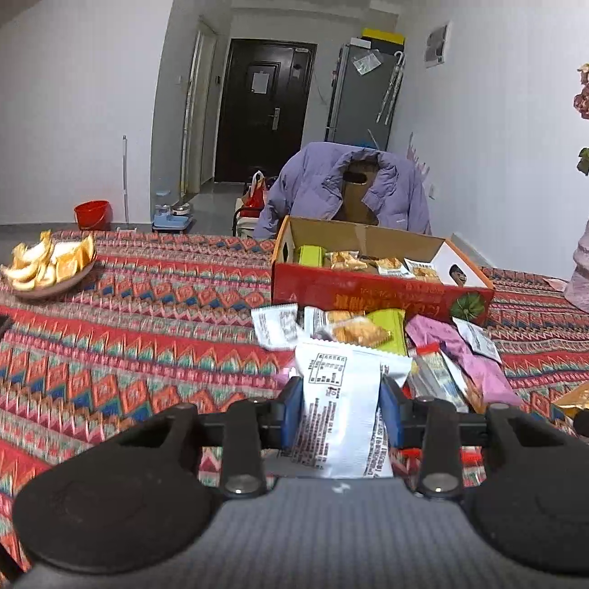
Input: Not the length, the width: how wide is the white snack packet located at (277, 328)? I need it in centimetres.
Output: Approx. 5.3 centimetres.
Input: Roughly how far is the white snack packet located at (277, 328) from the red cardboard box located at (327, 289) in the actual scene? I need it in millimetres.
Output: Approx. 89 millimetres.
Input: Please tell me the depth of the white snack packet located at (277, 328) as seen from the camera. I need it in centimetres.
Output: Approx. 40.9 centimetres.
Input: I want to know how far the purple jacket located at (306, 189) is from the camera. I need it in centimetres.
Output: Approx. 122.0 centimetres.
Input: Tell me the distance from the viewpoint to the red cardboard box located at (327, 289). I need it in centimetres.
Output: Approx. 45.3 centimetres.
